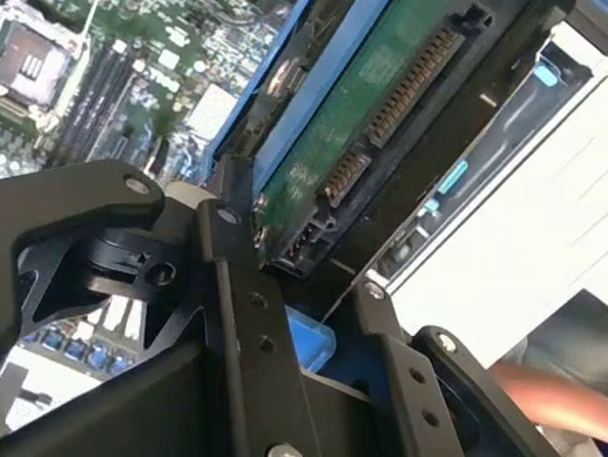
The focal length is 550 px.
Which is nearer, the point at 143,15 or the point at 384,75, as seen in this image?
the point at 384,75

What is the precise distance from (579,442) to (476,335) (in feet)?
1.347

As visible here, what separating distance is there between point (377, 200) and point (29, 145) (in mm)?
457

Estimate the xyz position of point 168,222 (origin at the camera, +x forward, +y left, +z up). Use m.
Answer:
(0.111, 0.028, 0.001)

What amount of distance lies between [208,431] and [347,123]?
7.2 centimetres

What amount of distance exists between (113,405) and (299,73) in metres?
0.114

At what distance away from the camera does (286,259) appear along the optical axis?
0.122 metres

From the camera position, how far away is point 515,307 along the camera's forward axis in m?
0.672

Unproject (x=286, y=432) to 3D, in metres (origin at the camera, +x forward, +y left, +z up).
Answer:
(0.071, 0.002, -0.027)

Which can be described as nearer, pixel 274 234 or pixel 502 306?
pixel 274 234

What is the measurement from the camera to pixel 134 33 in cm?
43.9

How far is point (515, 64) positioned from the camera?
10.1cm

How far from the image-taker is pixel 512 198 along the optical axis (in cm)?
58.3

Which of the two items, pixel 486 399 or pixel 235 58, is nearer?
pixel 486 399

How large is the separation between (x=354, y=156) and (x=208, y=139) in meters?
0.397

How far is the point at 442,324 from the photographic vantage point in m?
0.668

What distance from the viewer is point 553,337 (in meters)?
1.171

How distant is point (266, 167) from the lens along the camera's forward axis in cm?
14.4

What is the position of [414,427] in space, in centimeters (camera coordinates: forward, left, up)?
(8.5, -1.7, -3.0)

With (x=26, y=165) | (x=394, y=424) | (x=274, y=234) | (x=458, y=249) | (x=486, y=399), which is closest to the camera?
(x=394, y=424)

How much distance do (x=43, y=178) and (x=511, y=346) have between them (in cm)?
70.3

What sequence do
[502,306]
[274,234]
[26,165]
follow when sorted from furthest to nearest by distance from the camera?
[502,306], [26,165], [274,234]

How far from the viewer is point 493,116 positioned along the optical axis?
0.105 metres
